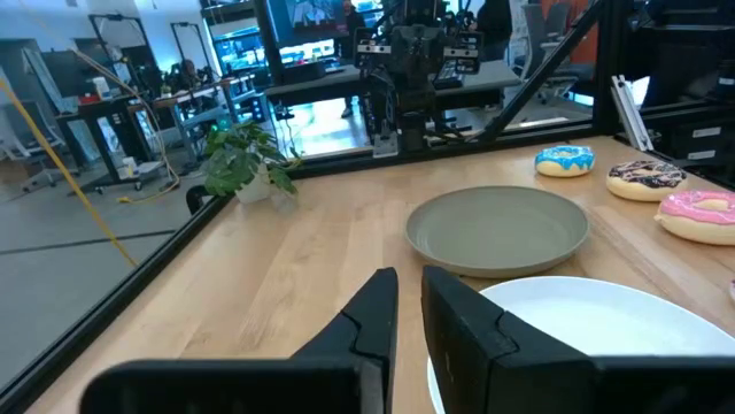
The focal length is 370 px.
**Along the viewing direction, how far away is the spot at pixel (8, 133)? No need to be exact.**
Looks like 370 cm.

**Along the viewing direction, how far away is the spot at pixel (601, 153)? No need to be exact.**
Looks like 62 cm.

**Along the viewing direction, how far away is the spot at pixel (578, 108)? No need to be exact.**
Looks like 79 cm.

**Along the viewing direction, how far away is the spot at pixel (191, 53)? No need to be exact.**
Looks like 388 cm.

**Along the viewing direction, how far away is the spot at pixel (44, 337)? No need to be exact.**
Looks like 172 cm.

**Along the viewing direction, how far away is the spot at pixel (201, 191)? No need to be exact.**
Looks like 70 cm.

